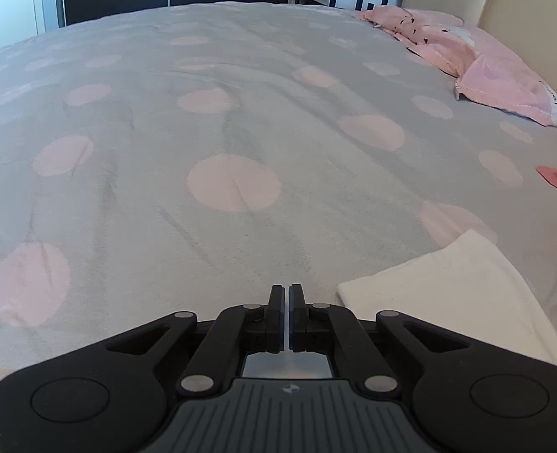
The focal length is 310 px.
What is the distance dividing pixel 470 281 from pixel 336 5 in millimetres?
1313

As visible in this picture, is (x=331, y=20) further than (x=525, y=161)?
Yes

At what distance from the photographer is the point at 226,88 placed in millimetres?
359

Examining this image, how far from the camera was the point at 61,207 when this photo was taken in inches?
8.11

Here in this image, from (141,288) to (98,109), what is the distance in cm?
26.0

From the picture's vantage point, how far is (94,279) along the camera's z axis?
6.74 inches

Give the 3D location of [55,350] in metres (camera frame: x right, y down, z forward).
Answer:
(-0.127, 0.071, 0.135)

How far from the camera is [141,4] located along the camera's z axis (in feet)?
4.538

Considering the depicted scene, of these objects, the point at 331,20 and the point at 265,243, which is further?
the point at 331,20

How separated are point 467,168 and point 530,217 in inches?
3.62

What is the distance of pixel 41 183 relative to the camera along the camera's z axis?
22.1cm

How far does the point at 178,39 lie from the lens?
1.687 ft

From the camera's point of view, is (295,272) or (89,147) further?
(89,147)

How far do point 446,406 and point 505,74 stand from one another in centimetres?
74.3

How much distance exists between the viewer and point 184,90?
0.349 metres

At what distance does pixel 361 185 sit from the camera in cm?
25.5

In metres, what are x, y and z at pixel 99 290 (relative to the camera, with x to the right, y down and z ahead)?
(-0.109, 0.040, 0.167)

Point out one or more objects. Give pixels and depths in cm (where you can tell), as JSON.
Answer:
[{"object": "headboard", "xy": [540, 4]}, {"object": "white garment", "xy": [447, 277], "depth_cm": 19.8}, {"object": "dotted bed", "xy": [229, 138], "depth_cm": 28.4}, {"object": "pink pillow", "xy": [511, 84], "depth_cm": 48.2}]
